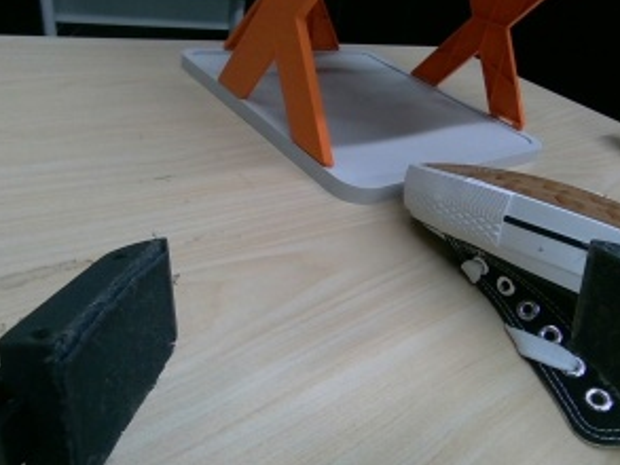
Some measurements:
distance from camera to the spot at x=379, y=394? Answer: The spot at x=379, y=394 sits about 17.5 cm away.
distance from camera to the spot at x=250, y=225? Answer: The spot at x=250, y=225 sits about 24.9 cm away.
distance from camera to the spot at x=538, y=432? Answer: The spot at x=538, y=432 sits about 17.2 cm away.
